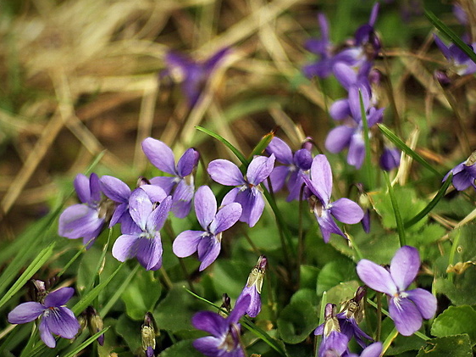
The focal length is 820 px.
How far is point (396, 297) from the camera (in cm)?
18.9
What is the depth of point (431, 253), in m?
0.231
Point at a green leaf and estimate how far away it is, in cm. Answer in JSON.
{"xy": [464, 324], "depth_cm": 21.2}
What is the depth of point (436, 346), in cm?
20.5
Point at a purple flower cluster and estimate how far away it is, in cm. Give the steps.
Position in the image: (356, 88)
Edge pixels: (322, 15), (361, 164)
Size in pixels = √((361 − 322)² + (164 − 15)²) = 154 px
Real size ≈ 4.5 cm
Depth = focal length × real size ÷ size in pixels = 820 × 4.5 ÷ 154 = 24.0 cm
